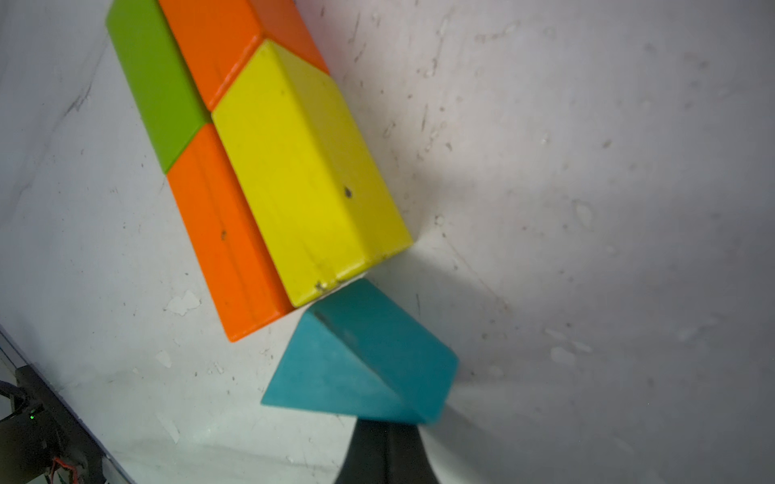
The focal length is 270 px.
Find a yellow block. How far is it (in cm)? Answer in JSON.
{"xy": [332, 227], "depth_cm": 6.6}
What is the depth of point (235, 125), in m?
0.077
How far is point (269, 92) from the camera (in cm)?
7.0
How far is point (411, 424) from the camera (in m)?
0.071
